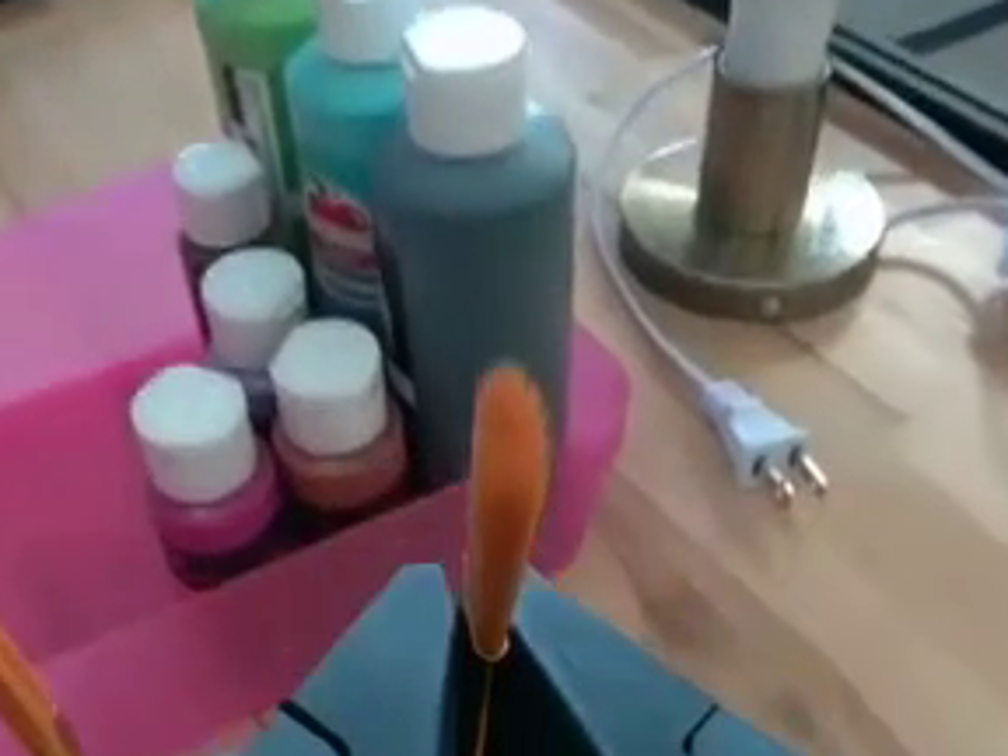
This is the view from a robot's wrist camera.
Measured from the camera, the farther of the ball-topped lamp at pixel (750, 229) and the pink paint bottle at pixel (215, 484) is the ball-topped lamp.
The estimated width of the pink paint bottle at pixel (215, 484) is 2.8 centimetres.
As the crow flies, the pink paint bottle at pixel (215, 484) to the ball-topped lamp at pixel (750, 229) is 24.7 centimetres.
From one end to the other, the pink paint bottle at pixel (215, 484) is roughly 5.5 centimetres.
